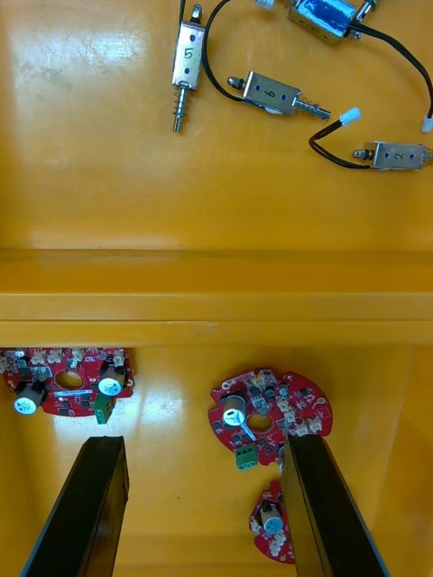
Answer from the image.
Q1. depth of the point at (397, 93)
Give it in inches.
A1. 8 inches

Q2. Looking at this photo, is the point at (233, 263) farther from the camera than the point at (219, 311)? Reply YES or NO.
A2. YES

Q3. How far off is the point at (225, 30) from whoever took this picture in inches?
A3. 8 inches

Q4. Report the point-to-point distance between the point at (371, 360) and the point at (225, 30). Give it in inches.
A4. 9 inches

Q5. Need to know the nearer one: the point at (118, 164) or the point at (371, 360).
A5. the point at (118, 164)

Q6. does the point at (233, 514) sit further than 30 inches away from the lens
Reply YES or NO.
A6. NO

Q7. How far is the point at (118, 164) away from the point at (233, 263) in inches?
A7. 4 inches

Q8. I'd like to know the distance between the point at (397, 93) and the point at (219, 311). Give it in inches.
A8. 6 inches

